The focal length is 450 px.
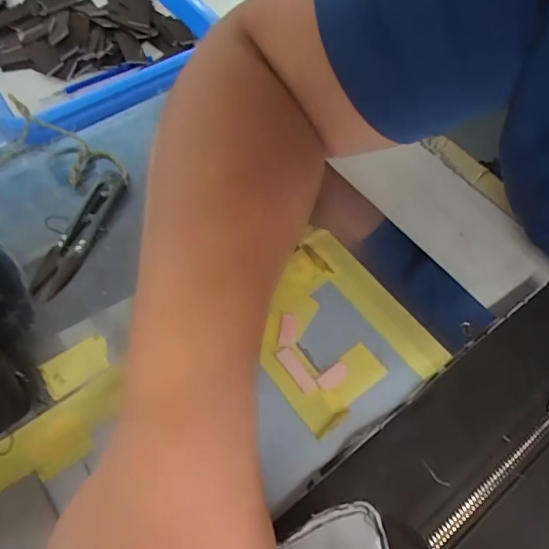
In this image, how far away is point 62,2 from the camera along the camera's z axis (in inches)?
18.63

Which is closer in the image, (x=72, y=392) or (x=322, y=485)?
(x=322, y=485)

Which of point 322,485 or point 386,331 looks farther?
point 386,331

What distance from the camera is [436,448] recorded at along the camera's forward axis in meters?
0.245

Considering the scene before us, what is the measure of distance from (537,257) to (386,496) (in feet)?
0.702

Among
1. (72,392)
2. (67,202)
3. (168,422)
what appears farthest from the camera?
(67,202)

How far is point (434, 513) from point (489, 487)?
1.38 inches

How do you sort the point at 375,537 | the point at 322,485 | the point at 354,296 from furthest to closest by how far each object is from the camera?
the point at 354,296 → the point at 322,485 → the point at 375,537

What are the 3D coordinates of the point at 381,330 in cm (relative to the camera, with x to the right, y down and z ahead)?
(6.8, 3.6, 28.4)

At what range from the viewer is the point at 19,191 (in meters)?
0.332

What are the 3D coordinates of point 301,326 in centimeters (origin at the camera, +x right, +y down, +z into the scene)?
(1.7, 3.3, 28.5)

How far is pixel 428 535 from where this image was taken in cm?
22.7

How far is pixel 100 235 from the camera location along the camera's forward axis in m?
0.316

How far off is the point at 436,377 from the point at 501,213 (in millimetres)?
168

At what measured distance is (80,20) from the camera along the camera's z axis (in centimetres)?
42.9

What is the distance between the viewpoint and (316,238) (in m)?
0.316

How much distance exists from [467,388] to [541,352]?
56 mm

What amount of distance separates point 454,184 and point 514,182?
0.097 m

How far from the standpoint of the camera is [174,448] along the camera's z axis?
6.42 inches

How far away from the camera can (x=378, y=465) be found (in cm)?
24.0

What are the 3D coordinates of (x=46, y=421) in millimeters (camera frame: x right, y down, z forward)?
(-128, 83, 252)

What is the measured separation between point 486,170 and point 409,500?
0.876 feet

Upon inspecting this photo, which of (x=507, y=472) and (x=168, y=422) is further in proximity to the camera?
(x=507, y=472)
